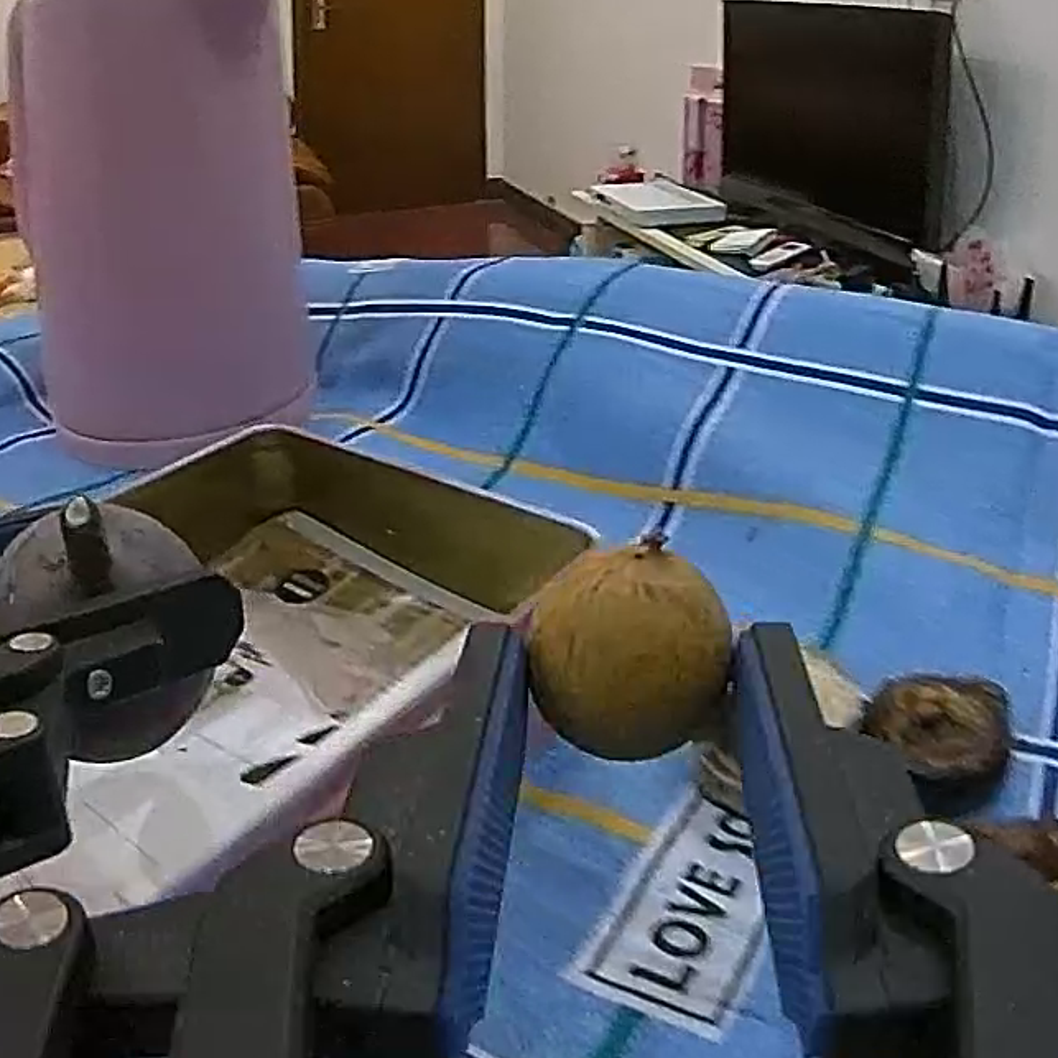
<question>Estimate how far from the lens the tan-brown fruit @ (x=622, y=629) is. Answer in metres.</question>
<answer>0.117</answer>
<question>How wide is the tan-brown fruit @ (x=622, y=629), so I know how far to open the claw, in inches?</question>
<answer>1.0</answer>
